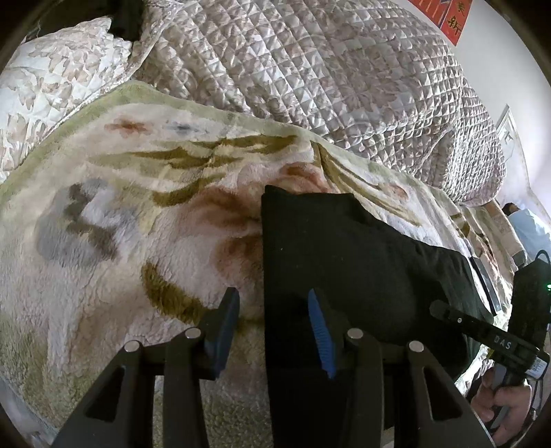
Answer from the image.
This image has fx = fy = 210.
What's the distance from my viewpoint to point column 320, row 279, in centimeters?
The depth is 13.6 cm.

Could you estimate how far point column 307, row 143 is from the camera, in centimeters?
It's 32.9 cm away.

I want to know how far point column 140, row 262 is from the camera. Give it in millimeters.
The depth is 121 mm.

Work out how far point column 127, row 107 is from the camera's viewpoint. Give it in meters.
That's 0.223 m.

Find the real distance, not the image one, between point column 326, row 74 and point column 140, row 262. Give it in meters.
The distance is about 0.485 m.

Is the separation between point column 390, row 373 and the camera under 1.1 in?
no

